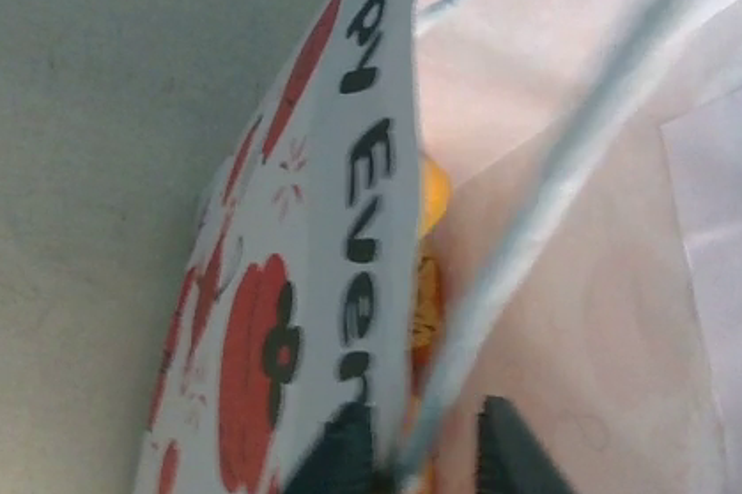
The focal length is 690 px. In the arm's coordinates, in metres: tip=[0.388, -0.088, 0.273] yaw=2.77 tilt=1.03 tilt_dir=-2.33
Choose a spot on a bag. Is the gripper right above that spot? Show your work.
Bag: pixel (698, 355)
Going straight down, the gripper lands at: (425, 437)
Offset right in the picture: about 0.109 m
Offset up in the picture: about 0.031 m
Picture right, in the arm's axes = (cos(yaw), sin(yaw)) = (cos(2.77), sin(2.77)) = (-0.932, 0.363)
Picture up, in the arm's axes = (-sin(yaw), cos(yaw)) = (-0.363, -0.932)
Move = offset right * picture right + offset up * picture up = 0.109 * (-0.932, 0.363) + 0.031 * (-0.363, -0.932) = (-0.113, 0.011) m
Goal = tip + move = (0.388, -0.088) + (-0.113, 0.011) = (0.275, -0.077) m
Length of the move = sqrt((-0.113)^2 + 0.011^2) = 0.114 m
Lined up (within 0.02 m)? 0.114 >= 0.02, so no
